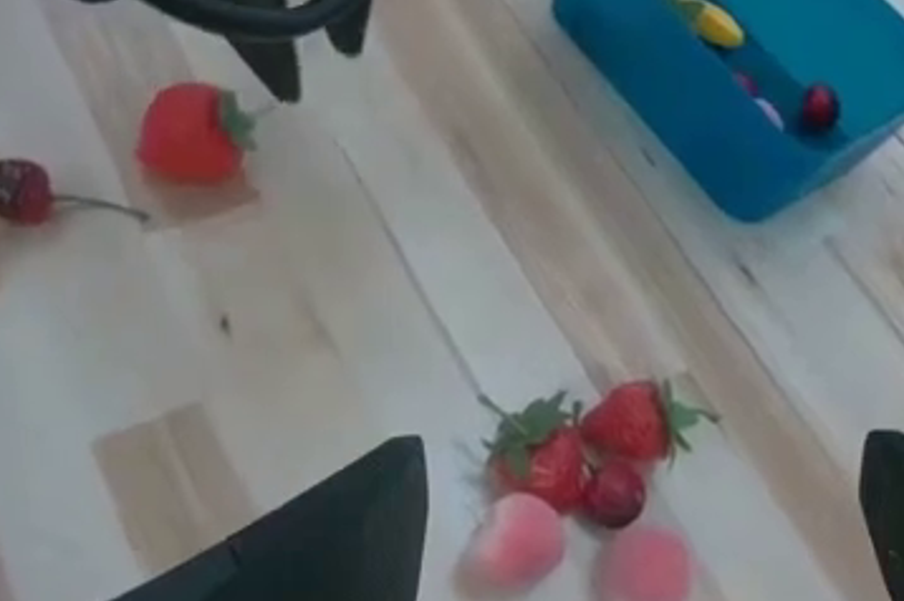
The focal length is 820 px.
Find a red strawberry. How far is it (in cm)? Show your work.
Pixel: (642, 420)
Edges: (612, 390), (673, 450)
Apparent size = sqrt((673 - 612)^2 + (450 - 390)^2) = 86 px
Actual size ≈ 3.3 cm
Depth = focal length * actual size / apparent size = 820 * 3.3 / 86 = 31.5 cm
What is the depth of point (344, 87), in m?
0.381
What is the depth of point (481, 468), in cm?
31.3
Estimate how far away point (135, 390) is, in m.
0.291
